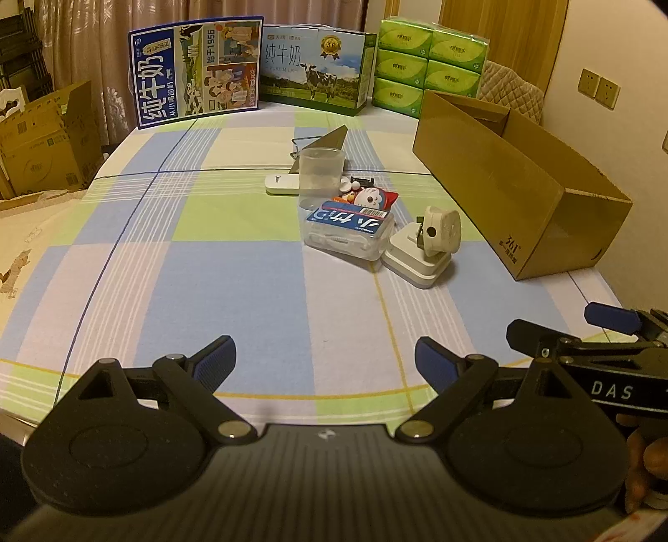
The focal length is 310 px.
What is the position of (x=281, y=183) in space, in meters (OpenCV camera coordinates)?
(-0.059, -0.106, 0.397)

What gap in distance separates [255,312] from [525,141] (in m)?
0.567

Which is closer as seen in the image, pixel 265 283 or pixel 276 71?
pixel 265 283

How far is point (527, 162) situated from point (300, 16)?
144.5 cm

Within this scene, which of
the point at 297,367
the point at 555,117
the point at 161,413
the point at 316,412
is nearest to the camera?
the point at 161,413

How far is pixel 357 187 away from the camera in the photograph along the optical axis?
1.174ft

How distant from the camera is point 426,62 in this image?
0.590 meters

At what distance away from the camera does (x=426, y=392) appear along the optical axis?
0.720 ft

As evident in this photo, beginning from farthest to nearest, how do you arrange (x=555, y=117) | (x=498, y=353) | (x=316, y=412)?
1. (x=555, y=117)
2. (x=498, y=353)
3. (x=316, y=412)

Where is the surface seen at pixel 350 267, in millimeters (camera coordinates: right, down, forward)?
(25, 4, 311)

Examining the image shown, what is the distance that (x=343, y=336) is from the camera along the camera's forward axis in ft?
0.829

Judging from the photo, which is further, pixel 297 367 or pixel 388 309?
pixel 388 309

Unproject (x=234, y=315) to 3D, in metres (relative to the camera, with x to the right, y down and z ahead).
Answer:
(-0.078, 0.044, 0.256)

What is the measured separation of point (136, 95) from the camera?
1.562 feet

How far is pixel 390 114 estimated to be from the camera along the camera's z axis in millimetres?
692

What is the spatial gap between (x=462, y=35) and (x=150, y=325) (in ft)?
2.558

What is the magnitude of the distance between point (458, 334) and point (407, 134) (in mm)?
484

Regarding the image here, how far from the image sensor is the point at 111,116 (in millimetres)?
1314

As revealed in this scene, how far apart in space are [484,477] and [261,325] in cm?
22.7

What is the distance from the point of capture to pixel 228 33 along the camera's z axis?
1.550 ft

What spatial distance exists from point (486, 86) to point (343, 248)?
81.8 cm

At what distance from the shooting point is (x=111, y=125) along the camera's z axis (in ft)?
4.434

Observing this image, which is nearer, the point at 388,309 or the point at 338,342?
the point at 338,342
